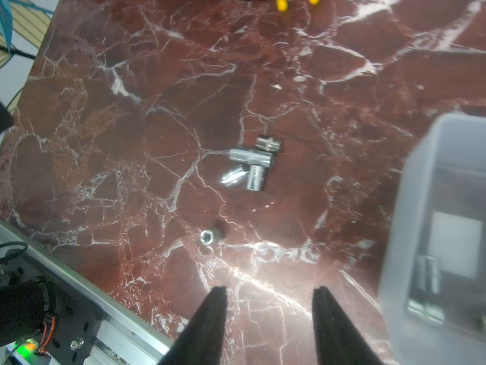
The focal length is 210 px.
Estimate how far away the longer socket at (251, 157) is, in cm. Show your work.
Physical span: about 5.1 cm
Edge pixels: (229, 153), (273, 161)
Apparent span = sqrt((273 - 229)^2 + (161 - 153)^2) = 45 px
Distance from the camera = focal length * physical span / apparent span = 210 * 5.1 / 45 = 23.8 cm
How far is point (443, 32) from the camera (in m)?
0.204
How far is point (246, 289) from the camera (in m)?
0.219
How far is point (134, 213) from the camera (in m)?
0.271
